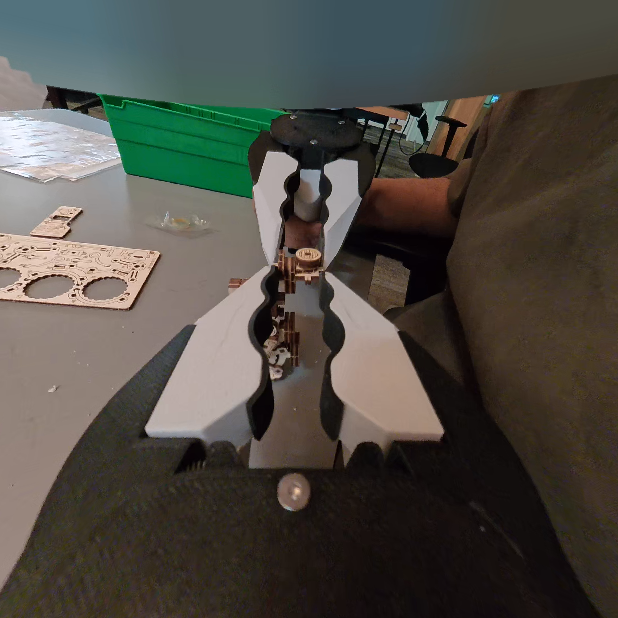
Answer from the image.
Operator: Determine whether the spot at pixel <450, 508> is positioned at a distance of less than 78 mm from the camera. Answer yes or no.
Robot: yes
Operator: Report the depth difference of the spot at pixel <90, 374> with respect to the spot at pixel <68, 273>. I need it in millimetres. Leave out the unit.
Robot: -57
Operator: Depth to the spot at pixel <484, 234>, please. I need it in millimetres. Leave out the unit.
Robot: 212
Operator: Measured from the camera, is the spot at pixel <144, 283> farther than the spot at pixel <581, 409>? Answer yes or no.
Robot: yes
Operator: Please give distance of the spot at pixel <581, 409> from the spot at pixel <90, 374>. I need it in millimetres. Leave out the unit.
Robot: 266
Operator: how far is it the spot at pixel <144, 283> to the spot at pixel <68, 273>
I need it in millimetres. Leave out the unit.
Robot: 63
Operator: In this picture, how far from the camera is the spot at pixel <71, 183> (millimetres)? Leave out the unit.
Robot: 369
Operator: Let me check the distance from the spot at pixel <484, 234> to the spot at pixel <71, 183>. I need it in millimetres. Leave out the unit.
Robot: 494
